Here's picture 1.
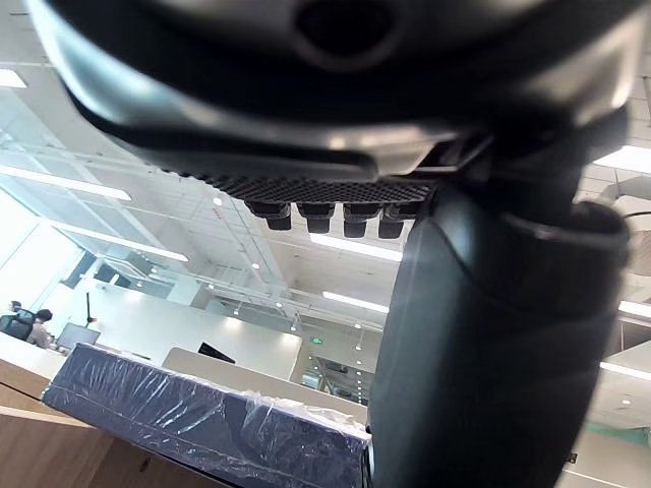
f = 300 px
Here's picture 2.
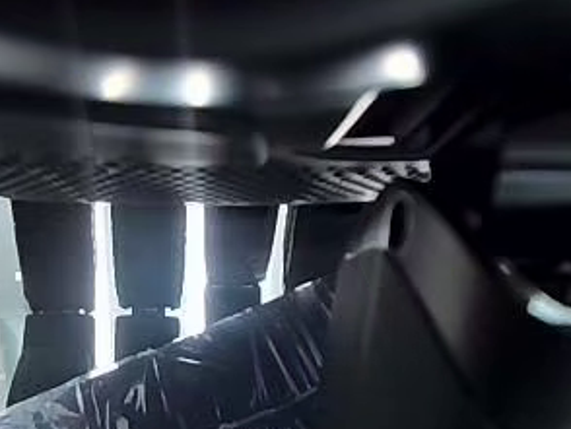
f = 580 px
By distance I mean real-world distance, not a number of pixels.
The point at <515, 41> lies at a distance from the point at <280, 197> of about 4 cm.
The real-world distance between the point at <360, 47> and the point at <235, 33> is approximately 1 cm.
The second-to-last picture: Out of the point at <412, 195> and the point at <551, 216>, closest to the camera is the point at <551, 216>.
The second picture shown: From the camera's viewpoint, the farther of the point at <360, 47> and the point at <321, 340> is the point at <321, 340>.
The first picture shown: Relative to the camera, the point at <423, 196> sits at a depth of 7 cm.
